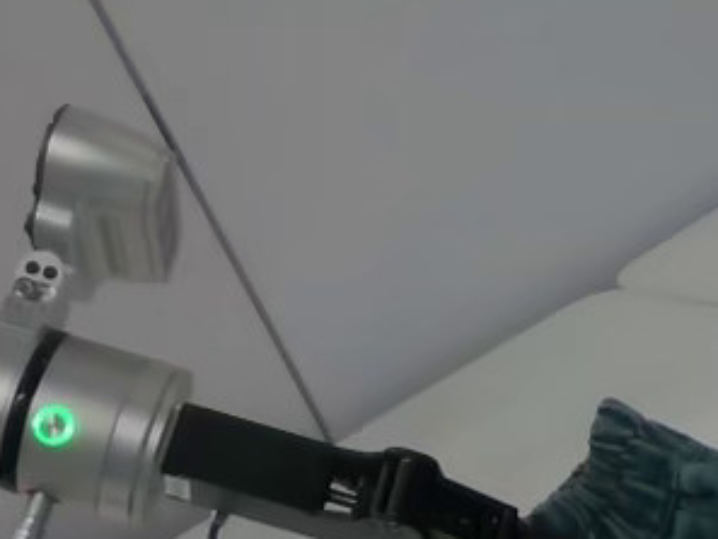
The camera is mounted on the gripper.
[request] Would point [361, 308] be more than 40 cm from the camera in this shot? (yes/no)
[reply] yes
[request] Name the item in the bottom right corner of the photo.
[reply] dark teal fabric
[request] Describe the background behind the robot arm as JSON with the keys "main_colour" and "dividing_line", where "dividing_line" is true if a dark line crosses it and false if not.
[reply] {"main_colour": "grey", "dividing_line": true}
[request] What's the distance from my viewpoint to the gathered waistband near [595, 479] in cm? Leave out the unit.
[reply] 58
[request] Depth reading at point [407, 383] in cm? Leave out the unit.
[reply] 92
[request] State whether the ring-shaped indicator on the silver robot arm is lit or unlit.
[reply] lit, glowing green
